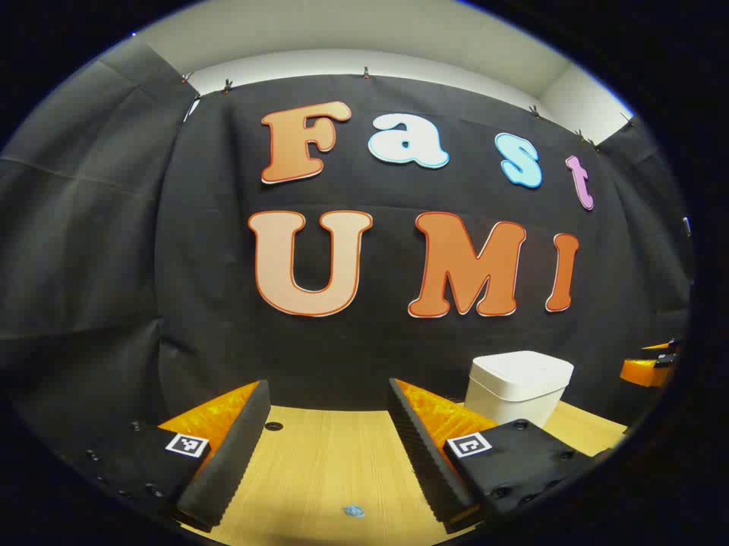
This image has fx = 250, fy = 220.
Range to the spot at (159, 363)?
A: 47.8 centimetres
B: 224.4 centimetres
C: 103.6 centimetres
D: 22.1 centimetres
A
Range to the spot at (375, 183)?
A: 36.3 centimetres
B: 188.6 centimetres
C: 62.9 centimetres
D: 108.9 centimetres
C
What's the depth to the spot at (263, 225)?
A: 141.5 centimetres
B: 643.4 centimetres
C: 301.7 centimetres
D: 66.3 centimetres
D
How far is the spot at (159, 363) from the spot at (151, 371)?
A: 7.6 centimetres
B: 2.4 centimetres
C: 4.2 centimetres
D: 13.6 centimetres
C
